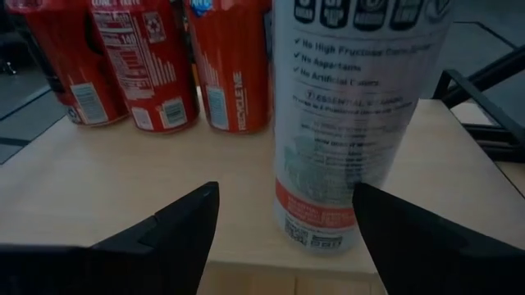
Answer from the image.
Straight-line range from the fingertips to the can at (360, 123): 4.1 centimeters.
